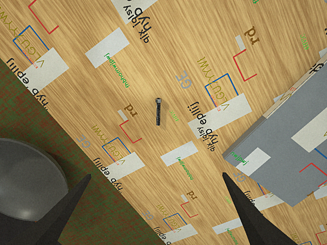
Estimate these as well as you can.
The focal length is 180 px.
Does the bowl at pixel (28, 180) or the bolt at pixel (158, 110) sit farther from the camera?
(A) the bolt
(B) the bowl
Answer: B
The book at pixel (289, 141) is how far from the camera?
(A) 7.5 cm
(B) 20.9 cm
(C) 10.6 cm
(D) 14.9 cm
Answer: B
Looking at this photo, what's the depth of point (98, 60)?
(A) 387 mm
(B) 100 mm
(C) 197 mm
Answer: C
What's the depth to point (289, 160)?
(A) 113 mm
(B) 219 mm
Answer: B
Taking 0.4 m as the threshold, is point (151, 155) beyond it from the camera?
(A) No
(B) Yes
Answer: A
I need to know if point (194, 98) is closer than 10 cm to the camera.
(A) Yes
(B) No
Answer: B
